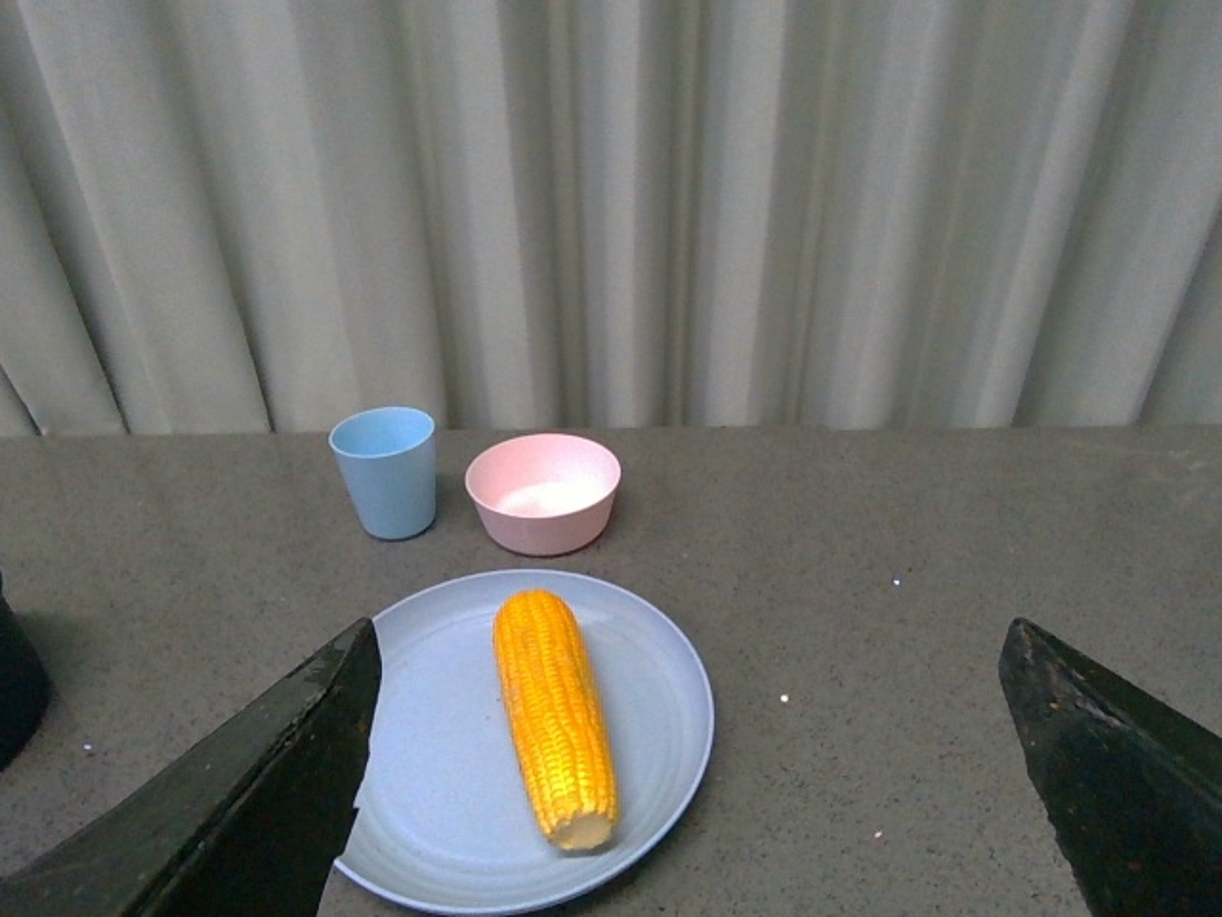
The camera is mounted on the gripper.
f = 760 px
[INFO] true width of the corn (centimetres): 4.7
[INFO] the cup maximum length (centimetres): 10.6
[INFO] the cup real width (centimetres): 6.7
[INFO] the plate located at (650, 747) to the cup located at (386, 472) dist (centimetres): 27.5
